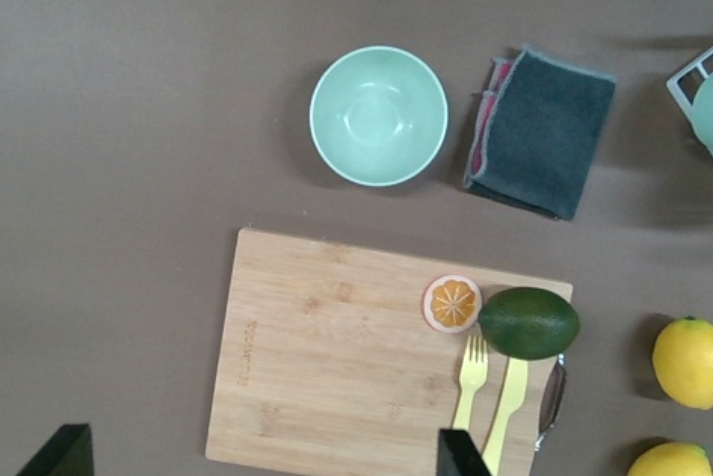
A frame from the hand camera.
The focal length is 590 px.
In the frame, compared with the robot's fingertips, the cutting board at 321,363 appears higher.
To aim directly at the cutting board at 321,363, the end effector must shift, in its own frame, down.
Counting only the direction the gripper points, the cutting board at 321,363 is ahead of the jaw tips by 15.8 inches.
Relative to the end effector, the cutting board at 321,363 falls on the right.
